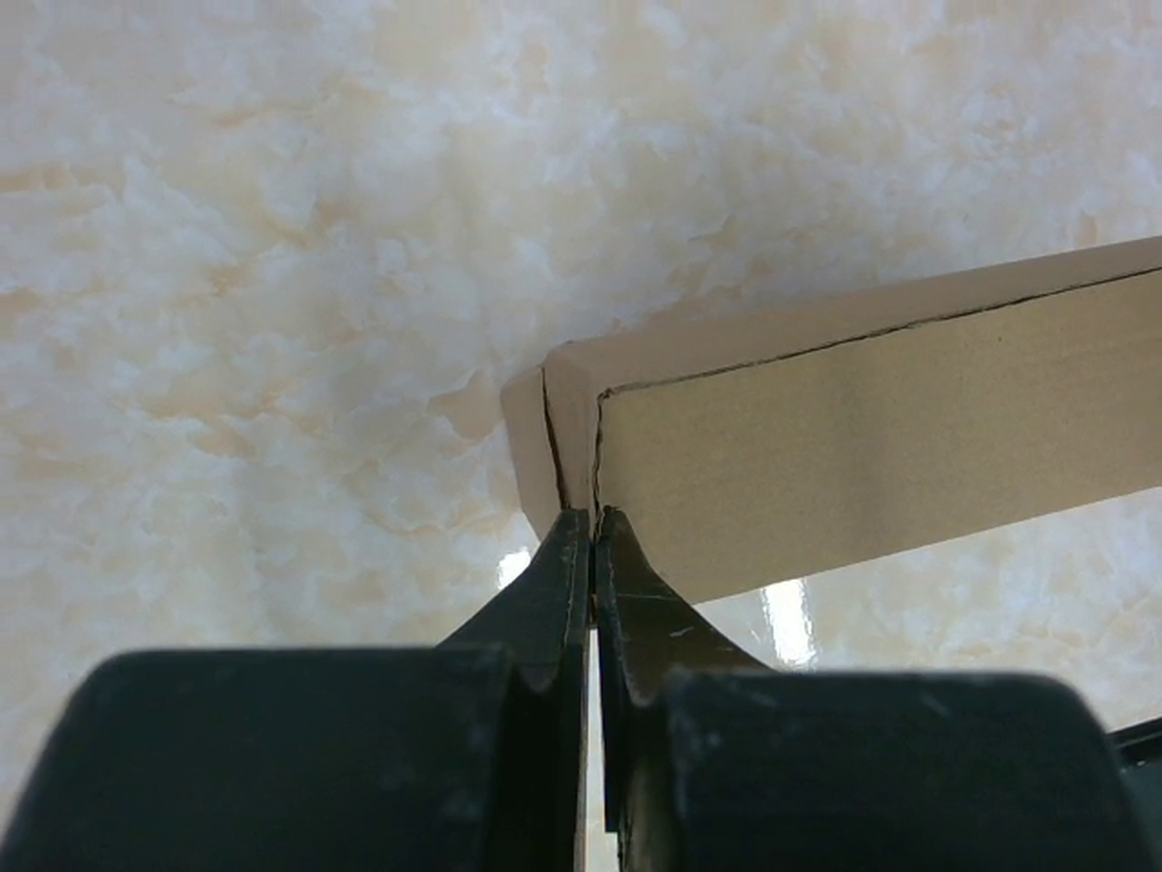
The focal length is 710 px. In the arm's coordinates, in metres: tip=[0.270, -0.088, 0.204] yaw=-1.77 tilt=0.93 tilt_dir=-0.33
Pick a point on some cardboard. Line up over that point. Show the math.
Cardboard: at (796, 440)
Going straight down, the gripper lands at: (533, 499)
Offset right in the picture ≈ 0.050 m
Offset up in the picture ≈ 0.019 m
Picture right, in the arm's axes = (cos(yaw), sin(yaw)) = (cos(-1.77), sin(-1.77)) = (-0.198, -0.980)
Picture up, in the arm's axes = (-sin(yaw), cos(yaw)) = (0.980, -0.198)
Move = offset right × picture right + offset up × picture up = 0.050 × (-0.198, -0.980) + 0.019 × (0.980, -0.198) = (0.009, -0.053) m
Target = tip + move = (0.270, -0.088) + (0.009, -0.053) = (0.279, -0.141) m
Distance to move = √(0.009² + (-0.053)²) = 0.054 m
Lined up to begin with (within 0.02 m)? 0.054 ≥ 0.02, so no
